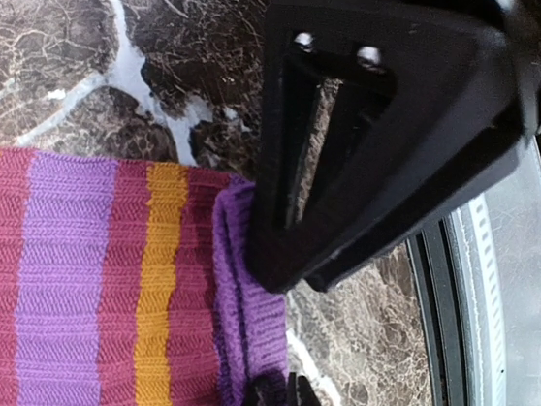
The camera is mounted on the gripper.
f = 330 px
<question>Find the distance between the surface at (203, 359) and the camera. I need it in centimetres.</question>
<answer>8.4</answer>
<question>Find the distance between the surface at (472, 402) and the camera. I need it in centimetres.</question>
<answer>18.4</answer>
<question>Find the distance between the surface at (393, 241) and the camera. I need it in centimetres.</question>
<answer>8.5</answer>
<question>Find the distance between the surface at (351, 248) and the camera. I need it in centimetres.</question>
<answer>9.0</answer>
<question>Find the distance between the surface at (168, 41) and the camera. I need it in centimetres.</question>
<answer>10.3</answer>
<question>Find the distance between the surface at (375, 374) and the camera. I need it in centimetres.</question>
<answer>13.1</answer>
